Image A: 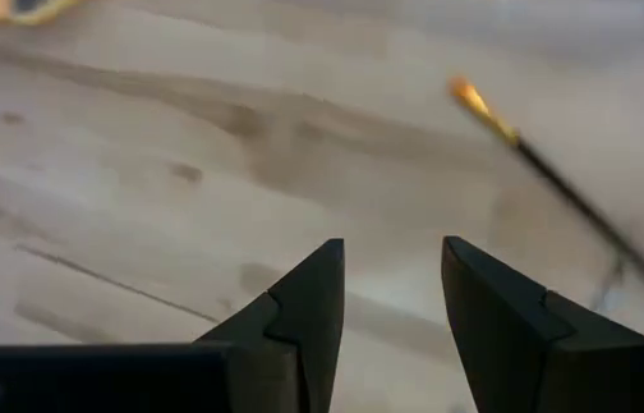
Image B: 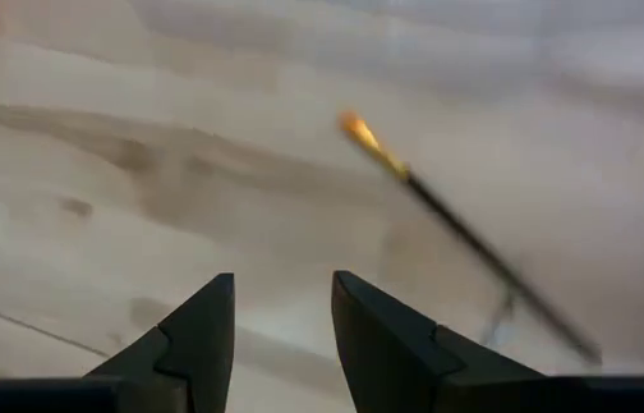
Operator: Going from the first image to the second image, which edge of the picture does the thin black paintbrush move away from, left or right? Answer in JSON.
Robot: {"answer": "right"}
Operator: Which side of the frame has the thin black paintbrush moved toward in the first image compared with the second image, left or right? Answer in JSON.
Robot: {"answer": "right"}
